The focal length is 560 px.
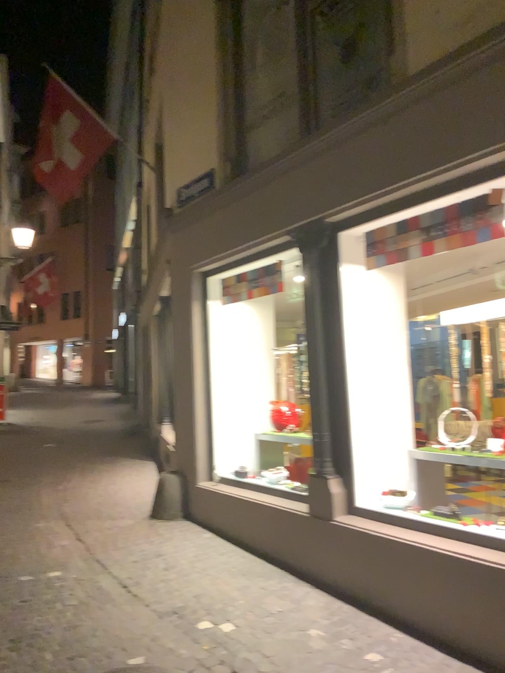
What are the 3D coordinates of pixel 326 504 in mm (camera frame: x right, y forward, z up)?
(566, 4242, -1330)

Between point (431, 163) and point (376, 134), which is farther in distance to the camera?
point (376, 134)

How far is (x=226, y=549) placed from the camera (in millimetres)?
4930

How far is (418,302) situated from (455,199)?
4.15 ft

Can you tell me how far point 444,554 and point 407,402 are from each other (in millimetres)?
1439

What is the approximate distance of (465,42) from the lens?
10.7ft

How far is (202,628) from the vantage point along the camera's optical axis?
11.5 feet

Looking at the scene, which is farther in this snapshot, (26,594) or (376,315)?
(376,315)

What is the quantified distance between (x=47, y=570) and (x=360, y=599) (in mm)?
2396

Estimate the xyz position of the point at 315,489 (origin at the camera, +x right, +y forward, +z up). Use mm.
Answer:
(500, 4367, -1246)

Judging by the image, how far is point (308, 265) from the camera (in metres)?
4.62

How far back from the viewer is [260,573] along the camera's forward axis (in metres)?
4.37

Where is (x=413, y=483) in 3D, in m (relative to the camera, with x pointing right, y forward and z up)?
(1.24, 4.30, -1.19)

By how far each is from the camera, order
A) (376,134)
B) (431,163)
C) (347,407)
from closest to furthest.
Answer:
(431,163)
(376,134)
(347,407)

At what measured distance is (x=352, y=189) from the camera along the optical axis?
4.08 metres

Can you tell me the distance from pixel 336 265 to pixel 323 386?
3.15 ft

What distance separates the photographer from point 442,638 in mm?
3338

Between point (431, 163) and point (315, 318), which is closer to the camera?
point (431, 163)

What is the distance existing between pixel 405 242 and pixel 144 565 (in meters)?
3.24

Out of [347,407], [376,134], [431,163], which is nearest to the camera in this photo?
[431,163]

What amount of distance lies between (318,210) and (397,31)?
134 cm

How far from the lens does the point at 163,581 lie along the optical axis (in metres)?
4.22

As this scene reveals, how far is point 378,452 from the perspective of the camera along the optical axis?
4379 mm
